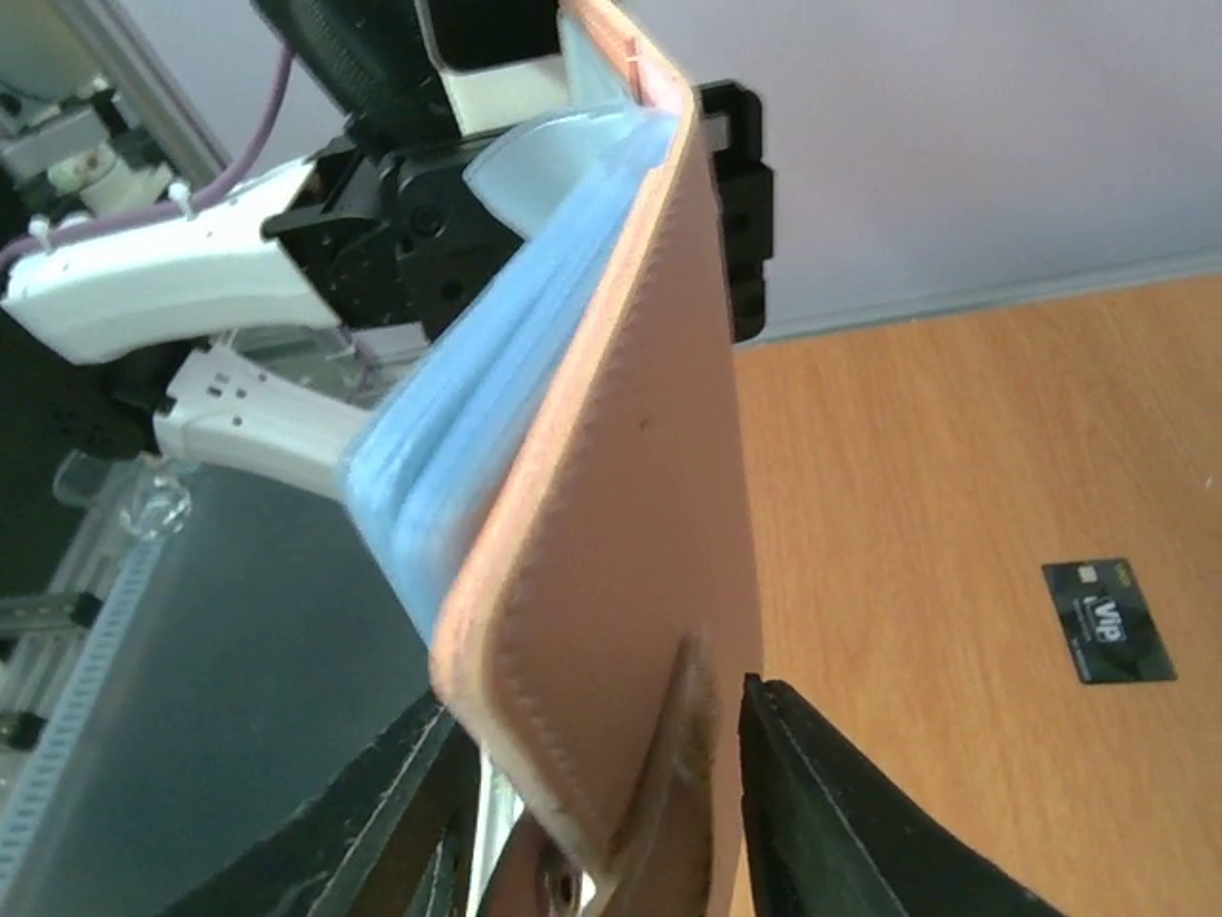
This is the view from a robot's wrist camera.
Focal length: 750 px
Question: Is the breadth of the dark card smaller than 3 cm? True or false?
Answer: False

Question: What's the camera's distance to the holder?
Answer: The depth is 7.7 cm.

